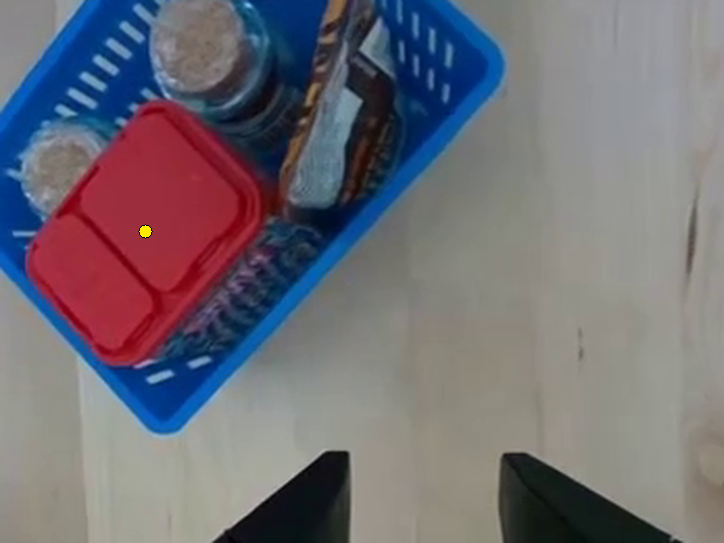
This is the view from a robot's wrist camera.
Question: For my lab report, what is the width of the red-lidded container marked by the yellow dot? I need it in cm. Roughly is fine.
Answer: 6

